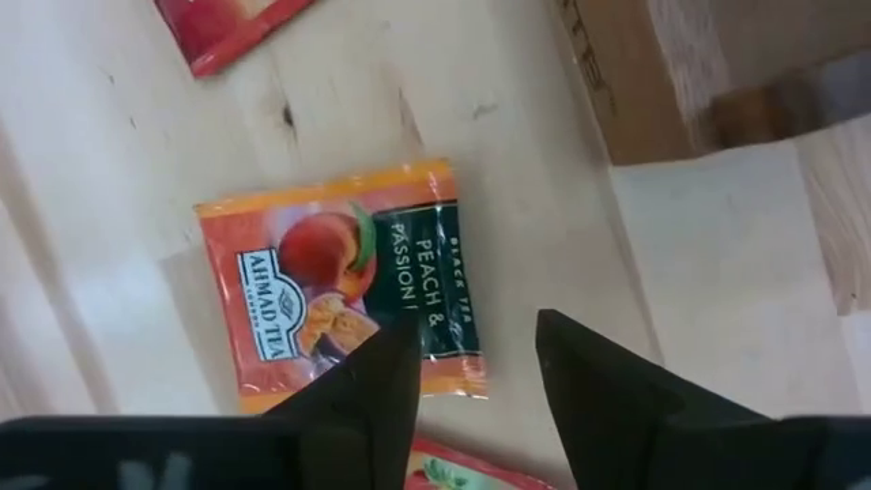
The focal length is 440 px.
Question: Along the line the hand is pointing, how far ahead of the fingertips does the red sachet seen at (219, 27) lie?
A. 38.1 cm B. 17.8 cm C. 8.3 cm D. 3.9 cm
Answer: D

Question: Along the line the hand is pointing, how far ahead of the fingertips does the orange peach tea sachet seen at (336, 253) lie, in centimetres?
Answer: 2.0 cm

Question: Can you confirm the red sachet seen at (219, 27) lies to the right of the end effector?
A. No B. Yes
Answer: A

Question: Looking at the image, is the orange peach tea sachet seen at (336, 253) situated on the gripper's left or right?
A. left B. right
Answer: A

